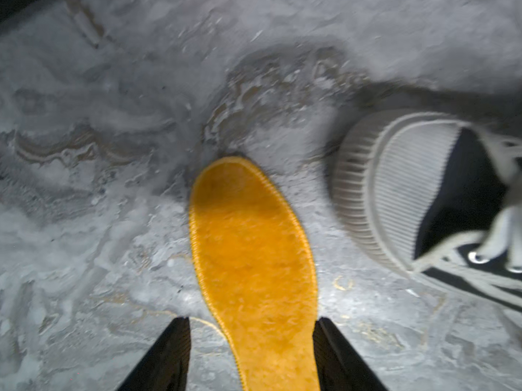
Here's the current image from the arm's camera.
**Question:** What lateral and vertical jog brings the TCP onto the line toward the shoe in cm?
**Answer:** You point straight at the shoe after moving 11.2 centimetres to the right and 2.6 centimetres up.

**Question:** How far past the fingertips, in the pointing direction, is the shoe in cm?
**Answer:** Projected onto the approach axis, the distance from the fingertips to the shoe comes to 4.8 centimetres.

**Question:** What forward advance puts the fingertips level with the orange insole seen at (x=252, y=255) in cm?
**Answer:** Along the tool axis, the orange insole seen at (x=252, y=255) sits beyond the tool tip by 6.6 centimetres.

**Question:** Gripper pointing at the orange insole seen at (x=252, y=255) with under 0.8 centimetres of offset from its axis? (yes/no)
**Answer:** no

